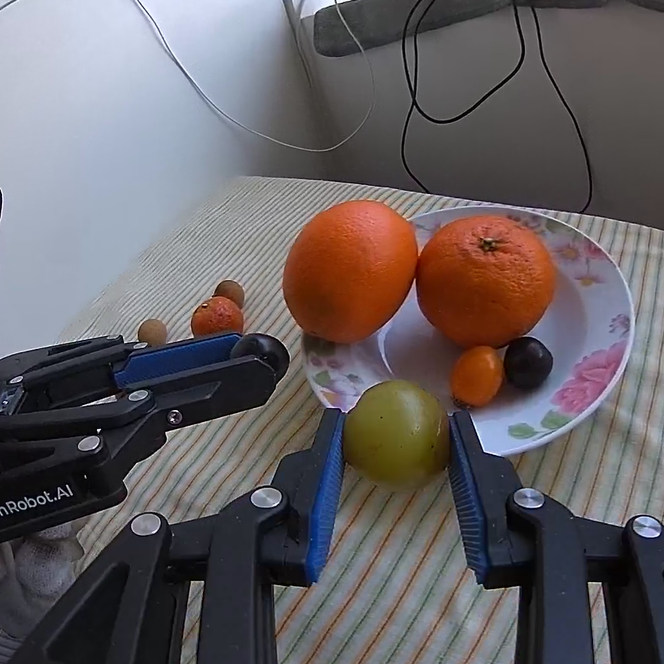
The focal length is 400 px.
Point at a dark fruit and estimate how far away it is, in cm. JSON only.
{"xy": [527, 360], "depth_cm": 18.1}
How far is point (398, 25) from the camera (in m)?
0.412
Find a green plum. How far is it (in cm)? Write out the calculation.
Pixel: (397, 428)
Edge pixels: (372, 480), (426, 391)
Size in pixels = √((426 - 372)² + (480 - 391)²) = 104 px
Actual size ≈ 3.0 cm
Depth = focal length × actual size / size in pixels = 400 × 3.0 / 104 = 11.5 cm
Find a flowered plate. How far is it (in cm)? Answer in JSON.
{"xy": [585, 328], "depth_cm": 19.1}
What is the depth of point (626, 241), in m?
0.254
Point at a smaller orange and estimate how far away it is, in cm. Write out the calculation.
Pixel: (477, 375)
Edge pixels: (477, 345), (477, 407)
Size in pixels = 407 - 345 = 62 px
Actual size ≈ 2.9 cm
Depth = focal length × actual size / size in pixels = 400 × 2.9 / 62 = 18.7 cm
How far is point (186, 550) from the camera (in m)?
0.063
